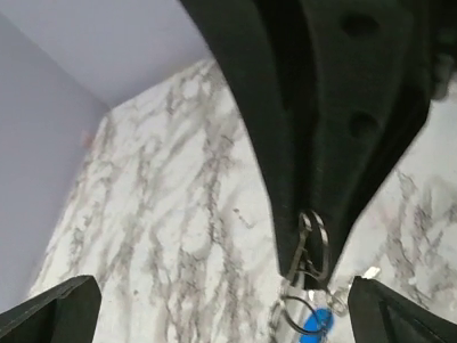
How far must I push the gripper forward so the fingertips line up with the tiny blue-headed key located at (319, 321)?
Answer: Roughly 10.4 centimetres.
By how much, and which way, is the tiny blue-headed key located at (319, 321) off to the side of the gripper?
Answer: 7.2 centimetres to the right.
